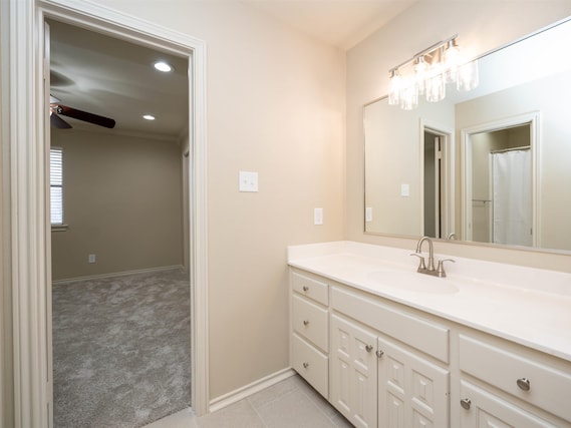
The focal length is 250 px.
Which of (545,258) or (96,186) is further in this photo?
(96,186)

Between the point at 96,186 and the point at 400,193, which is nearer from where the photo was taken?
the point at 400,193

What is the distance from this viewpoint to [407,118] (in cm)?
161

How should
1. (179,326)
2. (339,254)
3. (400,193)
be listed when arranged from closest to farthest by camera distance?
1. (400,193)
2. (339,254)
3. (179,326)

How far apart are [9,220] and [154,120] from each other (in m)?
3.25

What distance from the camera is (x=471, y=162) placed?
4.30 ft

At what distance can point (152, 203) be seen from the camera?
4.75 meters

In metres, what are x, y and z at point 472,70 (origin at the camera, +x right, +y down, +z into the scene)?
(1.00, -0.77, 1.28)

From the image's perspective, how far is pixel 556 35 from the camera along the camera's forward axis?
0.99 meters

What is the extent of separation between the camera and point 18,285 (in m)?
1.13

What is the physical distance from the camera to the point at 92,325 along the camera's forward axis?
2654 millimetres

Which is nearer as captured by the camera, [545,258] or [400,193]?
[545,258]

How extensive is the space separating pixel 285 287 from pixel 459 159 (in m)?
1.35

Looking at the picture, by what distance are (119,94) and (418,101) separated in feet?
10.3

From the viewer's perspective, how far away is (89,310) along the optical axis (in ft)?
9.98

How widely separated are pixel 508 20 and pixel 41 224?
236cm

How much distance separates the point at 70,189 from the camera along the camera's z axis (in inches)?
163

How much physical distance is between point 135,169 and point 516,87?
5.10m

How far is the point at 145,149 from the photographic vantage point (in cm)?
466

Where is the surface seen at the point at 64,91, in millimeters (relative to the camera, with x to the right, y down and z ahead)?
(-2401, -1342, 2883)

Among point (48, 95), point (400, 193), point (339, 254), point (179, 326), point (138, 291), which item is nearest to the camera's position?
point (48, 95)

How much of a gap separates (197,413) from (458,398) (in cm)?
137

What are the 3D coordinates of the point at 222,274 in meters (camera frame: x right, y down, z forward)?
(-0.38, 0.37, 1.54)
